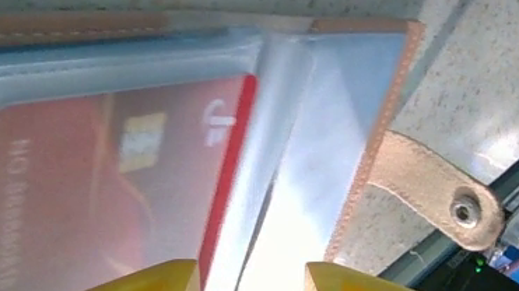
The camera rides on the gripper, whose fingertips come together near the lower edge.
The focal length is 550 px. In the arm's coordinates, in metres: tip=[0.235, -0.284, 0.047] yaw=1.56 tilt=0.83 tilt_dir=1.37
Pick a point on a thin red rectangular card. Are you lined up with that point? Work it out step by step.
Thin red rectangular card: pixel (76, 189)
Where the gripper would land if it went straight down: (156, 211)
Error right in the image ≈ -0.014 m
Error up in the image ≈ 0.017 m
Image right, in the arm's axes = (cos(yaw), sin(yaw)) = (cos(1.56), sin(1.56)) = (0.011, 1.000)
Image up, in the arm's axes = (-sin(yaw), cos(yaw)) = (-1.000, 0.011)
Move = error right × image right + error up × image up = -0.014 × (0.011, 1.000) + 0.017 × (-1.000, 0.011) = (-0.017, -0.014) m
Goal = tip + move = (0.235, -0.284) + (-0.017, -0.014) = (0.218, -0.298) m
Distance to move = √((-0.017)² + (-0.014)²) = 0.022 m
Lined up (within 0.02 m)? 0.022 ≥ 0.02, so no
